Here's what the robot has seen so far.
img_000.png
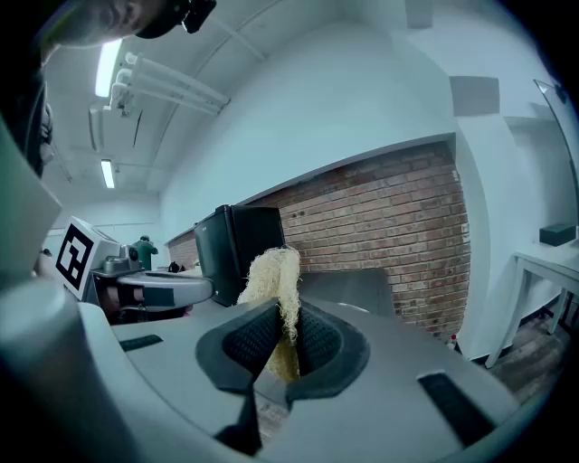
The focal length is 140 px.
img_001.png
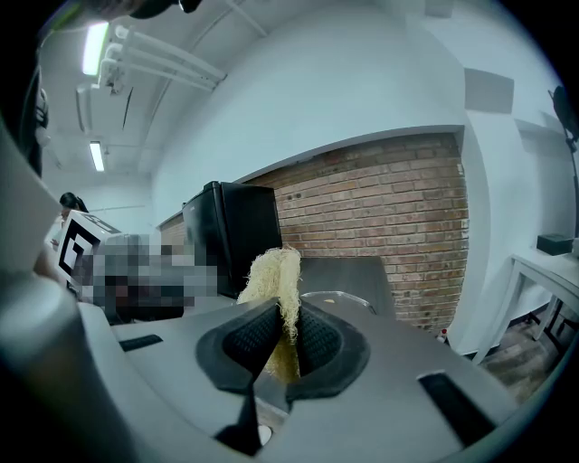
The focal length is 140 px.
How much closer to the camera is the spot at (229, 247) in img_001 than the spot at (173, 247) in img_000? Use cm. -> 219.9 centimetres
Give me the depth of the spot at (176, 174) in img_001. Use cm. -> 163.3 centimetres
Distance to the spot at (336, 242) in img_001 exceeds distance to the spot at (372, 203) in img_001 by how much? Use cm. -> 13.4 centimetres
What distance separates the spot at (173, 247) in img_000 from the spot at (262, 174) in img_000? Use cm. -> 321.0 centimetres
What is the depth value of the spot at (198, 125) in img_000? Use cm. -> 157.3 centimetres
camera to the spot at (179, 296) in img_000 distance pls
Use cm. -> 11.2 centimetres
